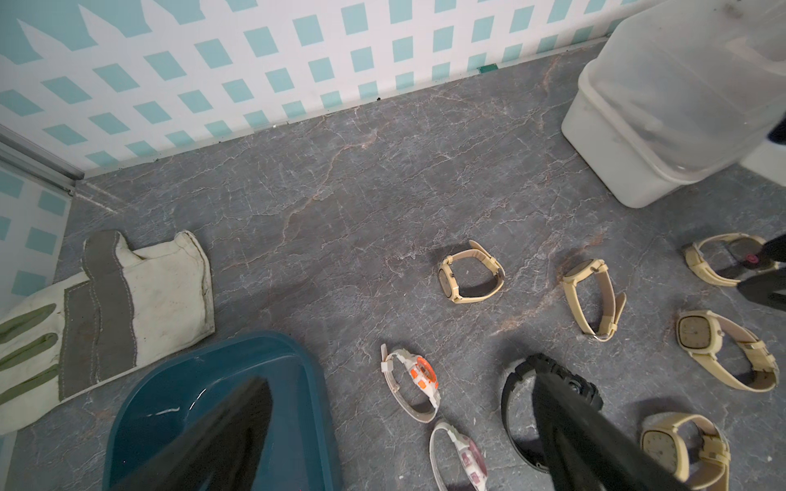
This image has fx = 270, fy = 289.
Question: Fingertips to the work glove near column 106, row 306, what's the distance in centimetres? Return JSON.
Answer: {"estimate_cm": 40.2}

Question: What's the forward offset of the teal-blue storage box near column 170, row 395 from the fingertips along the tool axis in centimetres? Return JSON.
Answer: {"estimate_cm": 10.2}

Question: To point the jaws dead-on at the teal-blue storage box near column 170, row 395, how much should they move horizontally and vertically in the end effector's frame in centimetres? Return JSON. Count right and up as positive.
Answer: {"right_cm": -20.9, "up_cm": -14.7}

